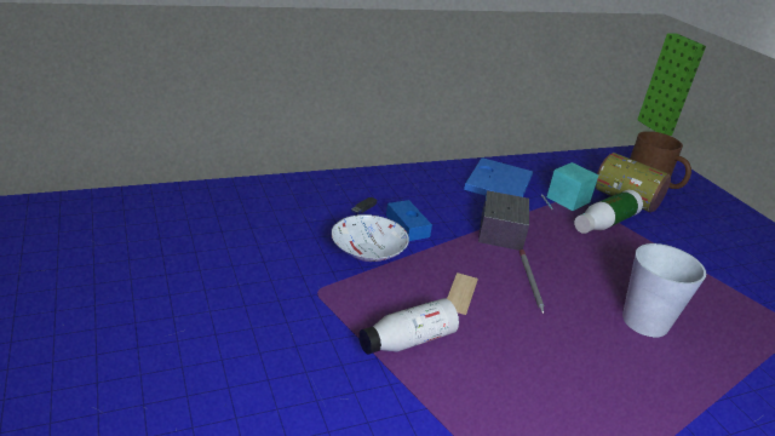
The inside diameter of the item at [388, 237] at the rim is 11 centimetres.
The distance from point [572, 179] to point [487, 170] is 16 centimetres.
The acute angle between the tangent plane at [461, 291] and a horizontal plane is 0°.
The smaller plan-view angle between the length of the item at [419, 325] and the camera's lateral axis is 30°.
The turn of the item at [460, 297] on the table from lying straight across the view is 72°.
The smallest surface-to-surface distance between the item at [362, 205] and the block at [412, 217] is 3 centimetres.
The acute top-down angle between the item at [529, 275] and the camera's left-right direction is 89°.
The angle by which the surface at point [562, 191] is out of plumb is 0°.
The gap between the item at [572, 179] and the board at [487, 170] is 4 centimetres.
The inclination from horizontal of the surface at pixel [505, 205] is 0°.
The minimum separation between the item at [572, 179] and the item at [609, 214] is 3 centimetres.
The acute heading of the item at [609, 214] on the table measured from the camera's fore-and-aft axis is 46°.
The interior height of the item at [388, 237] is 3 centimetres.
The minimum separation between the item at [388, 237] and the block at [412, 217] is 2 centimetres.
